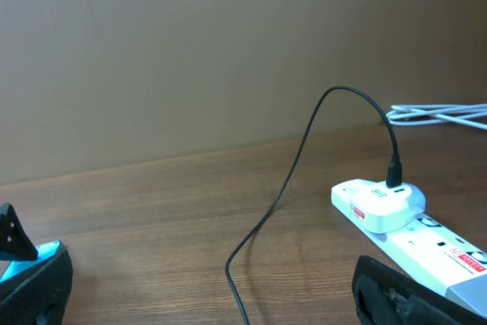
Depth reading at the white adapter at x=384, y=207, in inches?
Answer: roughly 11.4 inches
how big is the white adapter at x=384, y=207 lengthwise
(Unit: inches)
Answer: roughly 4.0 inches
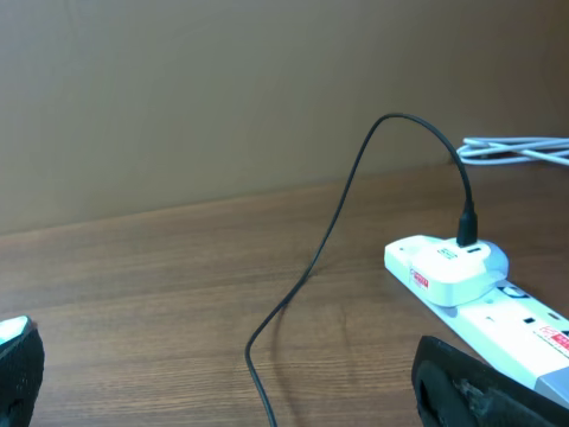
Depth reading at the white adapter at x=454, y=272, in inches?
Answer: roughly 11.5 inches
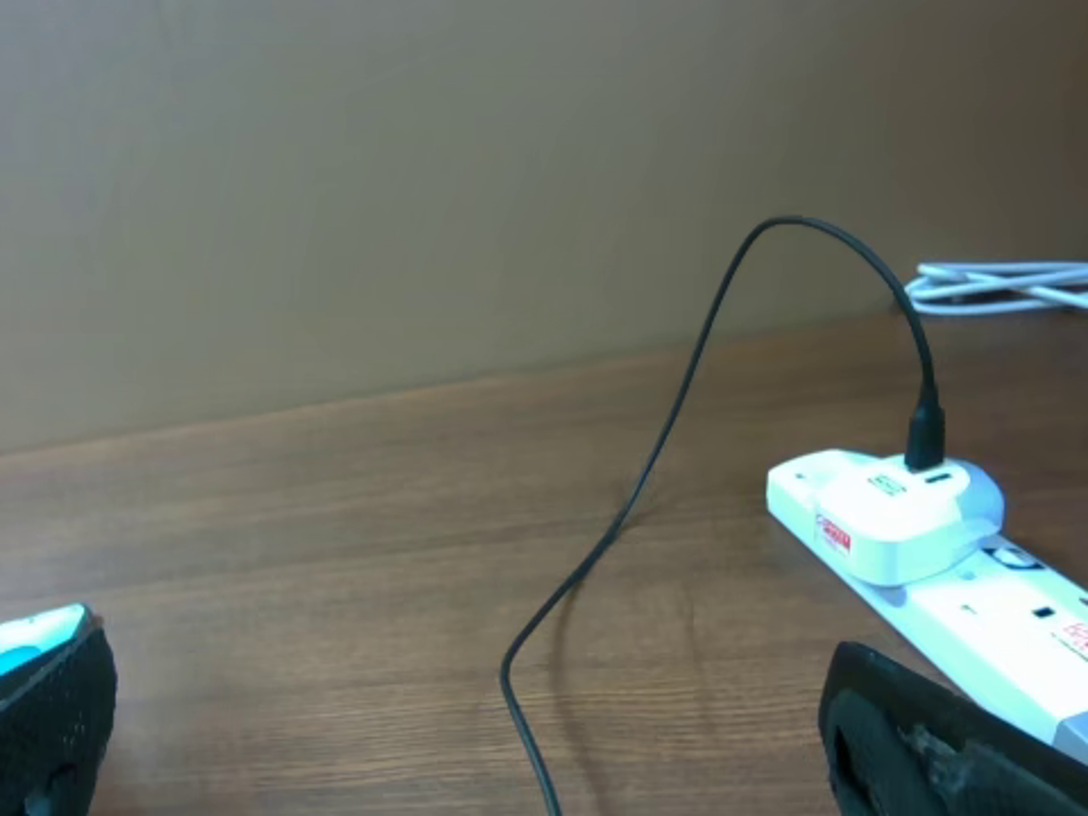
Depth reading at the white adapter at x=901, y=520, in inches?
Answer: roughly 11.4 inches
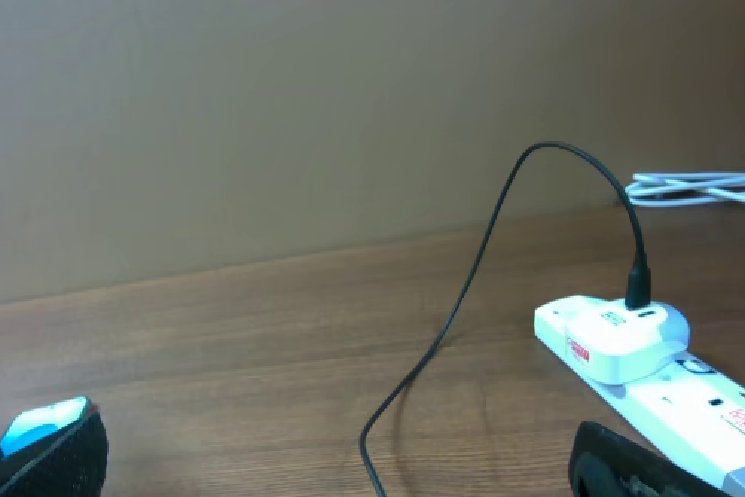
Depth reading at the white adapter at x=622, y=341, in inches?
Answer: roughly 11.5 inches
